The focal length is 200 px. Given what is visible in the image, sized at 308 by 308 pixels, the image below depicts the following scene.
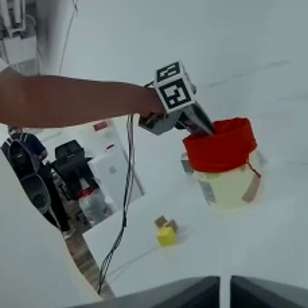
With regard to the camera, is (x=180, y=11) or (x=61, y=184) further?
(x=61, y=184)

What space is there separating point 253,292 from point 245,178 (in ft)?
1.338

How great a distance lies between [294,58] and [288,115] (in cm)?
16.2

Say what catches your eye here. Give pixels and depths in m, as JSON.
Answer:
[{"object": "container", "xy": [219, 147], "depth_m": 0.433}]

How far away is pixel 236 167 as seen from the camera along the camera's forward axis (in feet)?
1.401

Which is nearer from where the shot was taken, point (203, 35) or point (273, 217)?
point (273, 217)

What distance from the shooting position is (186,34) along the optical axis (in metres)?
0.728

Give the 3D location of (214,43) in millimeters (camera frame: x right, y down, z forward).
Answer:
(182, -379, 636)

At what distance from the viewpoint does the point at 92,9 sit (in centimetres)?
137.6

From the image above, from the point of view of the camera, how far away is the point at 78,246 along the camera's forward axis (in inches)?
88.64

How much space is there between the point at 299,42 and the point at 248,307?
1.898ft

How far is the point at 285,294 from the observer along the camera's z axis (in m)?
0.061

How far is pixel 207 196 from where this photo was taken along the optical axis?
509mm

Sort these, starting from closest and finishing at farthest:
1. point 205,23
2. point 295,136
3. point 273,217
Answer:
point 273,217
point 295,136
point 205,23

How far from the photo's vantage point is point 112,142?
1844mm

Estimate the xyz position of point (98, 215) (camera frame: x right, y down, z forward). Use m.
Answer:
(-0.655, 0.691, 2.369)

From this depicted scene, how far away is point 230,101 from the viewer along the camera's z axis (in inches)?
26.36

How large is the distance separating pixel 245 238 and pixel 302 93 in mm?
413
